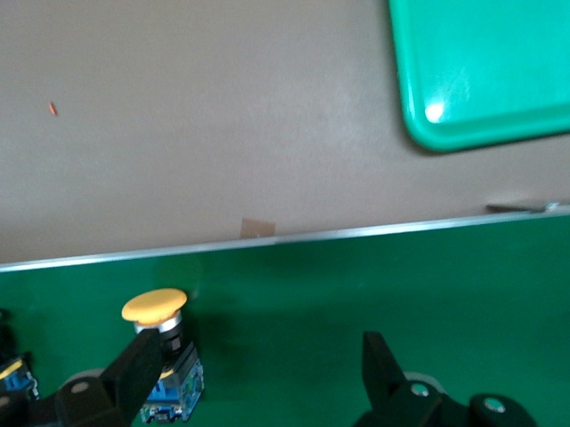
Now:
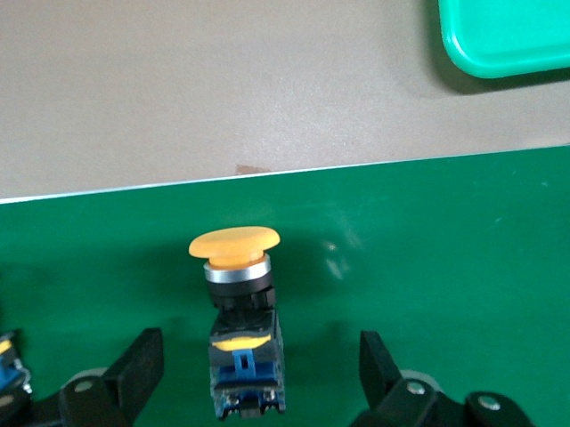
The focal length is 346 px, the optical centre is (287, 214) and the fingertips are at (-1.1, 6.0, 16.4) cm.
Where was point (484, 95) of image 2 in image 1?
[445, 157]
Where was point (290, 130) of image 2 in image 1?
[285, 190]
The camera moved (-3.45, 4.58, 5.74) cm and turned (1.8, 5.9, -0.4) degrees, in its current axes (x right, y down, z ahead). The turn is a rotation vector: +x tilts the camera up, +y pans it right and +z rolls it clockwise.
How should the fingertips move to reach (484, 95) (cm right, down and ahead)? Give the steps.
Match in image 1: (445, 157)
Lens distortion: small
With the camera's turn undone = (445, 157) rotated by (-1.8, -5.9, 0.4) degrees = (403, 171)
Disparity in x = 403 - 484 = -81 px
Pixels from centre = 403 - 287 = 116 px
Depth = (focal length * move right - pixels from centre * move ahead) / disparity = (346 * (-3.45) - 116 * 5.74) / (-81) = (-1193.7 - 665.84) / (-81) = -1859.54 / (-81) = 23.0 cm
Right of the camera = (x - centre x) * depth / focal length = (484 - 287) * 23.0 / 346 = 13.1 cm
Down from the camera = (y - centre y) * depth / focal length = (95 - 214) * 23.0 / 346 = -7.9 cm
Offset = (right, down, depth) - fingertips = (13.1, -7.9, 23.0) - (-1.1, 6.0, 16.4) = (14.2, -13.9, 6.6) cm
Between the fingers? no
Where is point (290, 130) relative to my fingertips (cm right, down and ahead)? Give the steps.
Match in image 1: (285, 190)
Lens distortion: small
With the camera's turn undone = (285, 190) rotated by (-1.8, -5.9, 0.4) degrees = (249, 201)
Disparity in y = 201 - 130 = 71 px
Pixels from centre = 201 - 214 = -13 px
Depth = (focal length * move down - pixels from centre * move ahead) / disparity = (346 * 4.58 - (-13) * 5.74) / 71 = (1584.68 - (-74.62)) / 71 = 1659.3 / 71 = 23.4 cm
Right of the camera = (x - centre x) * depth / focal length = (290 - 287) * 23.4 / 346 = 0.2 cm
Down from the camera = (y - centre y) * depth / focal length = (130 - 214) * 23.4 / 346 = -5.7 cm
Offset = (right, down, depth) - fingertips = (0.2, -5.7, 23.4) - (-1.1, 6.0, 16.4) = (1.3, -11.7, 7.0) cm
Between the fingers? no
